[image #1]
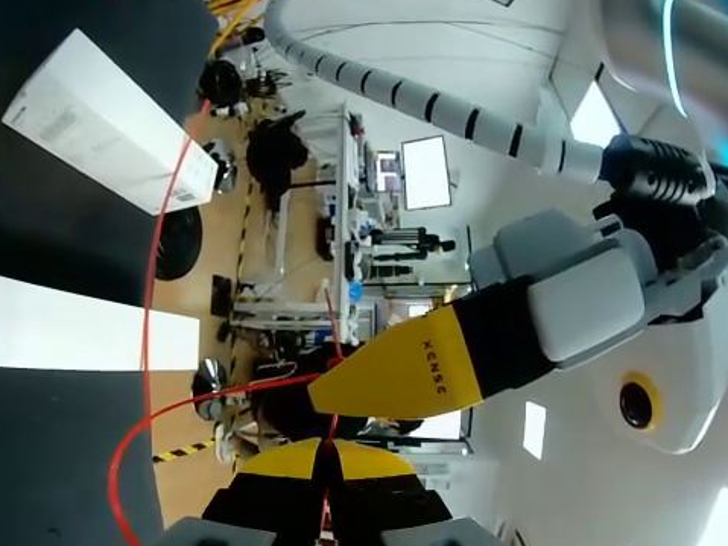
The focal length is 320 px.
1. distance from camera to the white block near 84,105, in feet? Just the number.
0.6
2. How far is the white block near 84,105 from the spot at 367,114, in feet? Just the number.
10.7
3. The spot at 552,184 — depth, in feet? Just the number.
9.3
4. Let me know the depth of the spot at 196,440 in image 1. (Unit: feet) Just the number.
4.6
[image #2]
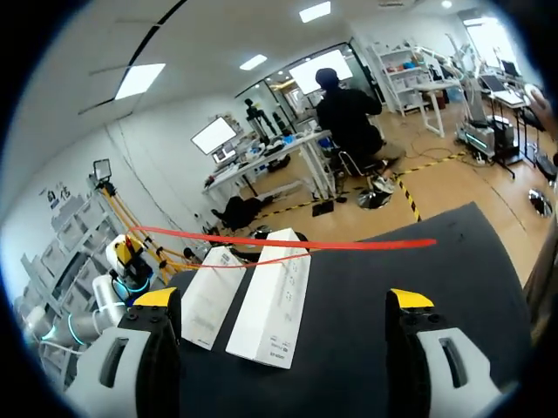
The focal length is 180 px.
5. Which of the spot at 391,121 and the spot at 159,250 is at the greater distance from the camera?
spot at 391,121
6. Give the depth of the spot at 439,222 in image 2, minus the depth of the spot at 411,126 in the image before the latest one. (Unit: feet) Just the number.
-9.7
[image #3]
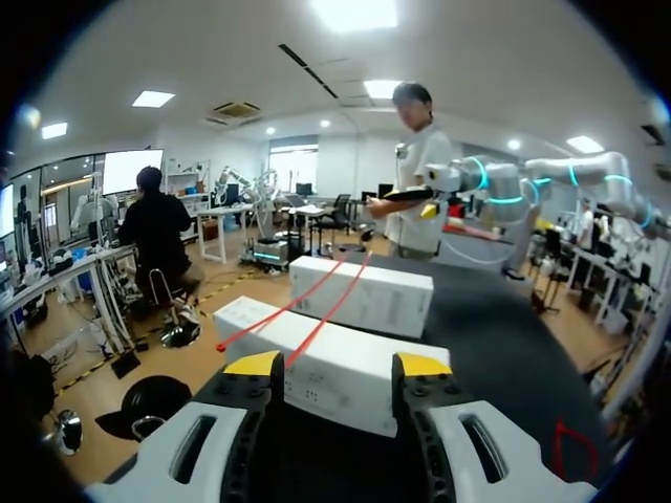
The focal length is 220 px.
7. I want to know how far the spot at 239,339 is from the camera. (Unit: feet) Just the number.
0.8
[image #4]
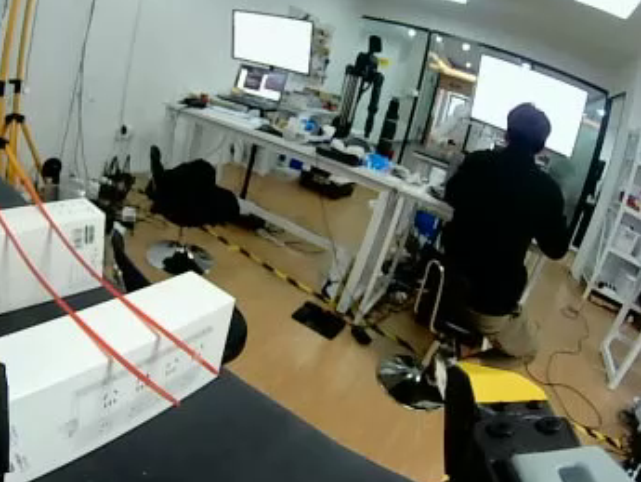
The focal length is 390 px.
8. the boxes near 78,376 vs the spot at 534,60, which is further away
spot at 534,60
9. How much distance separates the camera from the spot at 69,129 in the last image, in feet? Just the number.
7.3
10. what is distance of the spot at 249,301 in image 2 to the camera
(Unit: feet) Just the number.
0.9
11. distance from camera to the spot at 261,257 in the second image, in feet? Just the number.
1.2
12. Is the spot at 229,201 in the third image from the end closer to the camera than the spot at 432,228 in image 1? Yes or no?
yes
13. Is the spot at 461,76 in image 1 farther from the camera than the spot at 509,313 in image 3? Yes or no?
yes
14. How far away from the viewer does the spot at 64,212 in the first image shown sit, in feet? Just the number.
0.8
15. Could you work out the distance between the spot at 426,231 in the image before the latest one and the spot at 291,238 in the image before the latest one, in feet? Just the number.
7.1
